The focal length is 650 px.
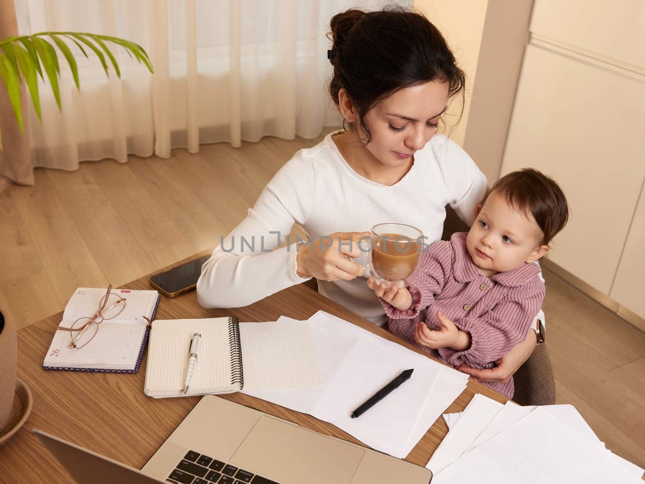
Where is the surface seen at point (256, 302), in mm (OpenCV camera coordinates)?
(-136, 124, 1340)

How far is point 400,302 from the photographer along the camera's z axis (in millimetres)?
1341

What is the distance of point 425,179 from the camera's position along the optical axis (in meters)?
1.57

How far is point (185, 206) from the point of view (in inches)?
131

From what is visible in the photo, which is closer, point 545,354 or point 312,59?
point 545,354

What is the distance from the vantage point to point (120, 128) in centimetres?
359

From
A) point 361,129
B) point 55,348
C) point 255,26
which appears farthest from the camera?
point 255,26

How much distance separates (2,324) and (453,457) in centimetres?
70

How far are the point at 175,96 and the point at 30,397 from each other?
2.97 m

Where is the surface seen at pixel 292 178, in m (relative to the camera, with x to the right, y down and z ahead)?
(-0.07, -0.14, 1.47)

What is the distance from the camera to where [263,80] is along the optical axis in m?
3.97

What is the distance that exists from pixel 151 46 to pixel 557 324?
97.5 inches

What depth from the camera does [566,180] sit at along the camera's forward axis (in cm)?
274

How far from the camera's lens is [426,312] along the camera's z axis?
144cm

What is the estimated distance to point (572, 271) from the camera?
112 inches

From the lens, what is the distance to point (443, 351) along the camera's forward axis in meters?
1.41

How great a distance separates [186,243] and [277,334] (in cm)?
189

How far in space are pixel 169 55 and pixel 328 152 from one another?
8.02 feet

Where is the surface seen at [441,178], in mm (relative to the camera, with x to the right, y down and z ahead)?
(291, -155, 1591)

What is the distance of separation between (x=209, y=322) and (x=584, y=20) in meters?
2.04

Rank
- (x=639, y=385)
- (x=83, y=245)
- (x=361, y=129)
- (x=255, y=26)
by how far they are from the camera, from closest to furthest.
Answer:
(x=361, y=129), (x=639, y=385), (x=83, y=245), (x=255, y=26)

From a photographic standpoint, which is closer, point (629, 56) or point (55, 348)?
point (55, 348)
